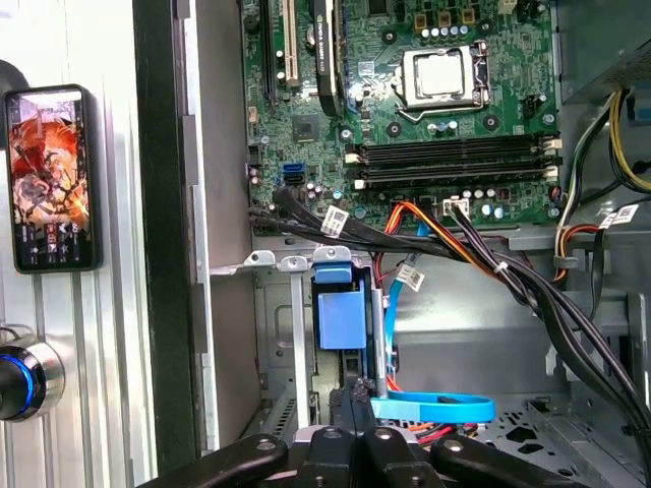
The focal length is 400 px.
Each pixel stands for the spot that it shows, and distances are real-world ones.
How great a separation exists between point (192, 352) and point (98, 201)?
255 millimetres

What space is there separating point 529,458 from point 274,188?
263mm

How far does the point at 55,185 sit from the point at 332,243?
0.883 ft

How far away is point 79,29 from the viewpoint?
0.368 metres

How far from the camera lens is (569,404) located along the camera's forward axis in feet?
1.041

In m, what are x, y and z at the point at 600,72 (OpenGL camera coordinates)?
(0.184, 0.118, -0.266)

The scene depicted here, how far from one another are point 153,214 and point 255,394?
0.653ft

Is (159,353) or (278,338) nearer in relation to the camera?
(159,353)

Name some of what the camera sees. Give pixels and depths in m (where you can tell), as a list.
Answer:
- phone (51, 177): 0.359 m
- light-blue flat cable (431, 408)

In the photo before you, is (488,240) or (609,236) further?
(488,240)

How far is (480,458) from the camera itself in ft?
0.322

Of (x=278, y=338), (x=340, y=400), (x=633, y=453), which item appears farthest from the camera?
(x=278, y=338)

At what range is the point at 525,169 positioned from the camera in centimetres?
29.9

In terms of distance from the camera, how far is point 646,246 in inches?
8.56

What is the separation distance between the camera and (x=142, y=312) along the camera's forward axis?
367 mm

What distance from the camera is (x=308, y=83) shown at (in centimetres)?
32.8

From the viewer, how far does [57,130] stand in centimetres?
35.8

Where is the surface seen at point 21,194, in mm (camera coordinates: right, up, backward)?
(-277, 49, -362)
